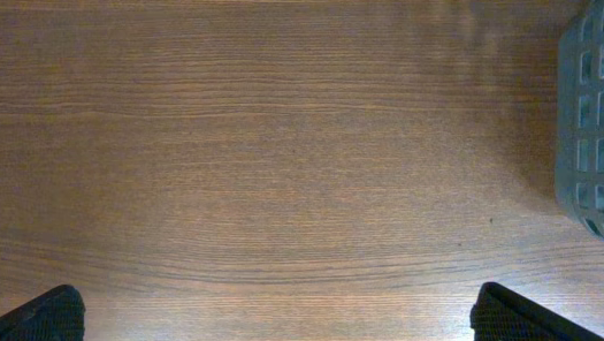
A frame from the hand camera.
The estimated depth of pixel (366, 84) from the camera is 14.0 in.
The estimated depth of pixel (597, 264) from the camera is 14.3 in.
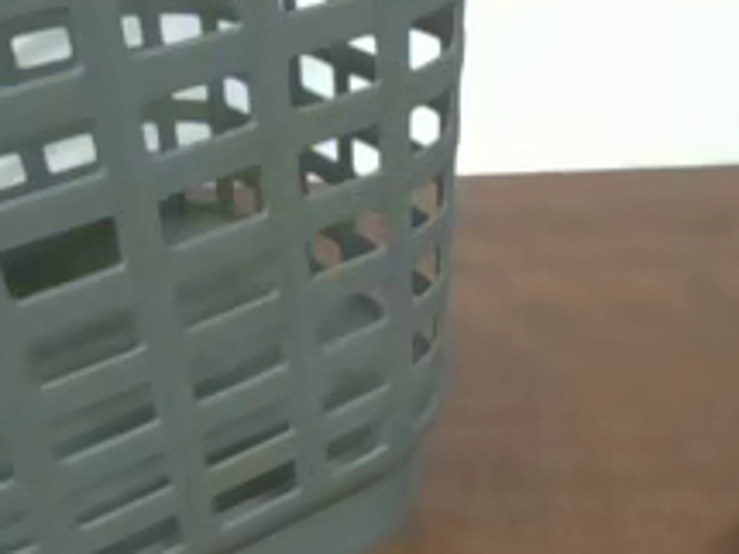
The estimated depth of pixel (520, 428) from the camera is 16.3 in.
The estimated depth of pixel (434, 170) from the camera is 12.0 in.
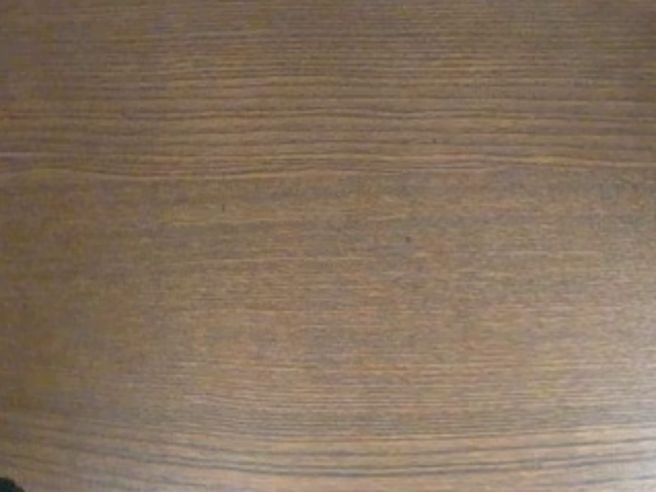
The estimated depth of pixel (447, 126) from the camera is 13.9 in.
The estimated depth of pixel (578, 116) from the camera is 13.5 in.
